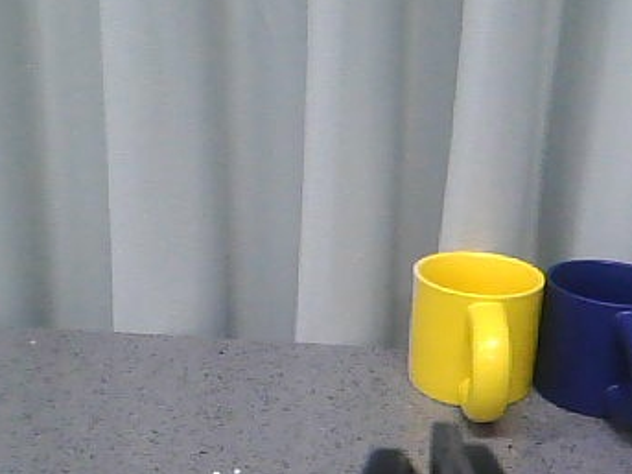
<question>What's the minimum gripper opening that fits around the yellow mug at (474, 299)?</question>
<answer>That'd be about 3.3 in.</answer>
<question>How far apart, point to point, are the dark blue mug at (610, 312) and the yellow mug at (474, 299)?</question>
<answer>Straight line: 3.4 in.</answer>
